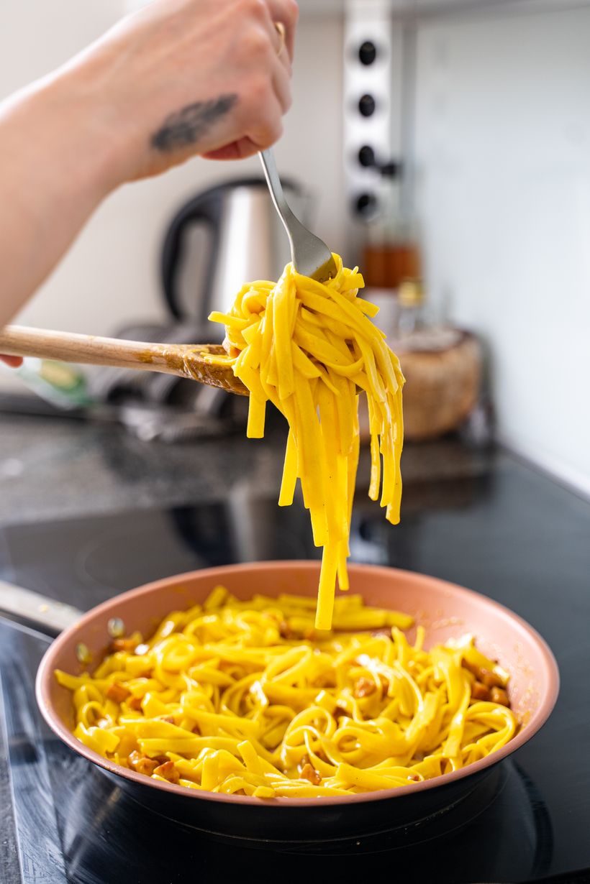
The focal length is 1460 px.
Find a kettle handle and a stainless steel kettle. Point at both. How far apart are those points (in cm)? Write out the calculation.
Kettle handle: at (176, 238), depth ≈ 159.1 cm
Stainless steel kettle: at (227, 246), depth ≈ 155.3 cm
Offset across the image ≈ 5.9 cm
Depth offset = 159.1 − 155.3 = 3.8 cm
Straight-line distance = √(offset across the image² + depth offset²) = √(5.9² + 3.8²) = 7.0 cm
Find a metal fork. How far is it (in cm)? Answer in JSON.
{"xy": [297, 234], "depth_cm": 73.2}
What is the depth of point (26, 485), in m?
1.256
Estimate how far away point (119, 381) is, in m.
1.430
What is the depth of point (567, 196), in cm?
120.5
